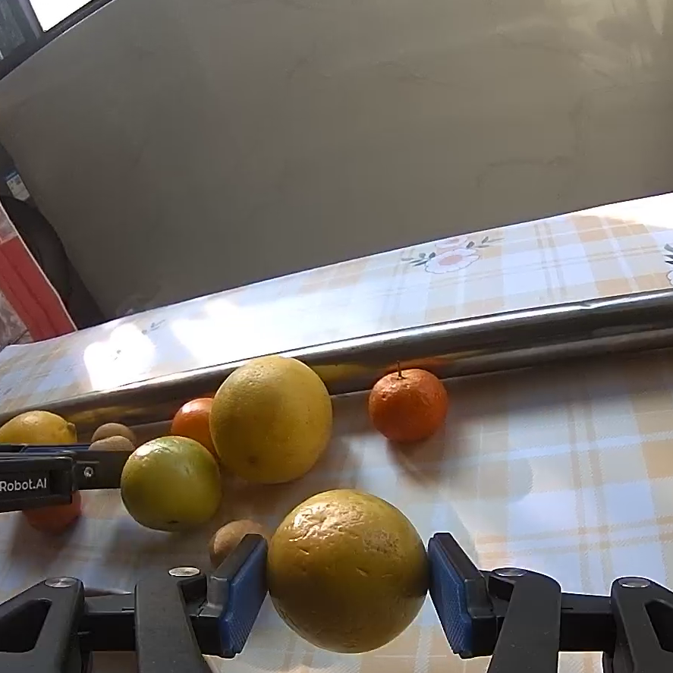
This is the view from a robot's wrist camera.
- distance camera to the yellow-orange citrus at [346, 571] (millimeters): 121
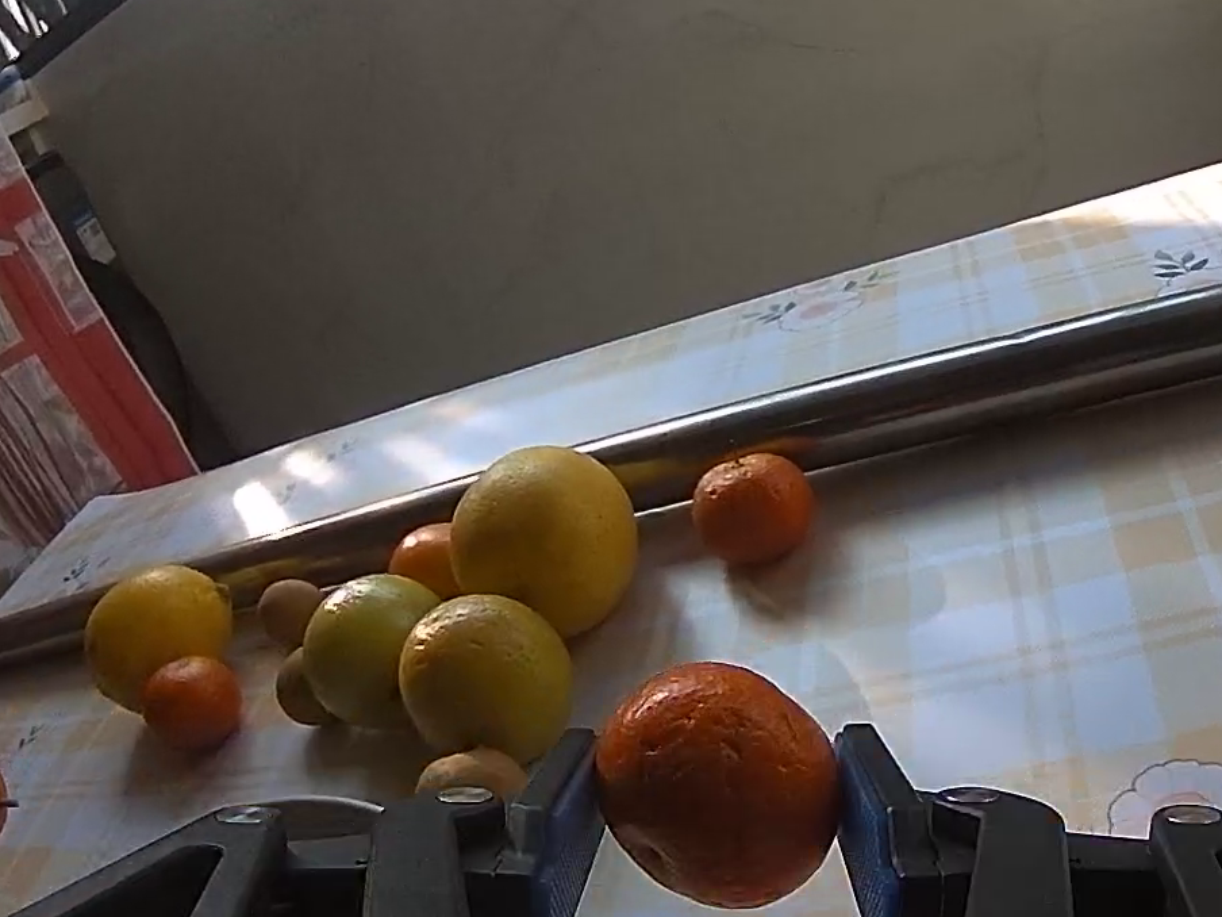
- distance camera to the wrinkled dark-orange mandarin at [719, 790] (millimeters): 120
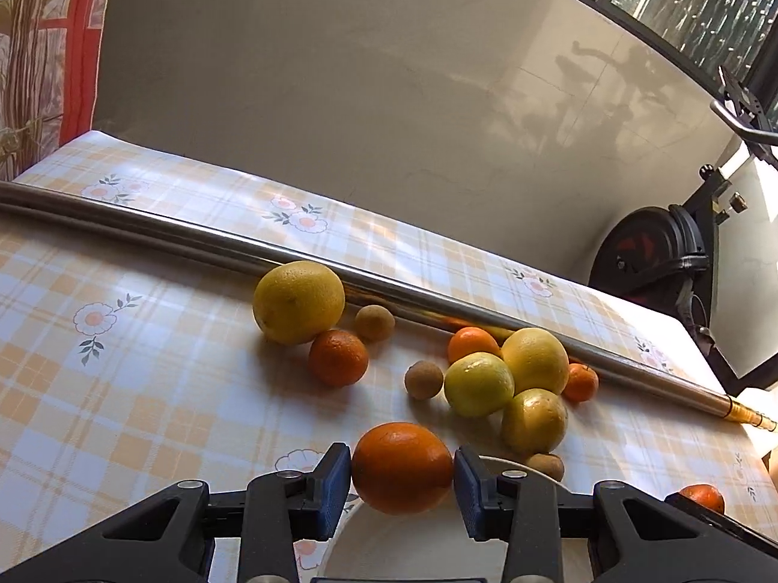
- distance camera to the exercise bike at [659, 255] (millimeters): 1161
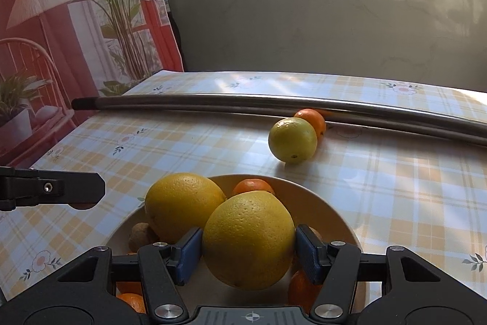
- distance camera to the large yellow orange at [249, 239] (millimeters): 118
